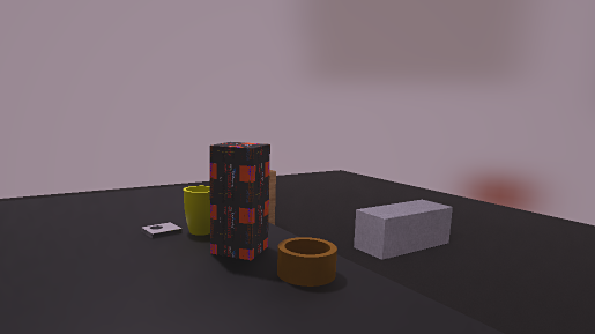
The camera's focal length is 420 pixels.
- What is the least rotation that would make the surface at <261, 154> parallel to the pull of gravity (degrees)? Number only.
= 0
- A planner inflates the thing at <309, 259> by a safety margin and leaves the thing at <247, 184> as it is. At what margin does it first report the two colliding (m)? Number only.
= 0.06
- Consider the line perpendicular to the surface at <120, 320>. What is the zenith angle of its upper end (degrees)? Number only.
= 0
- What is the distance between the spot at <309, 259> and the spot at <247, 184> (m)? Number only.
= 0.17
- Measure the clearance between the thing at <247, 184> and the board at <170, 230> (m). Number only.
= 0.12
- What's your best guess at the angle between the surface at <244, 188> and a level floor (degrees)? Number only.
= 90
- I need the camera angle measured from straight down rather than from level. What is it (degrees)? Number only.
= 81
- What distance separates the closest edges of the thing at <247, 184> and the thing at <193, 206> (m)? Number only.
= 0.05
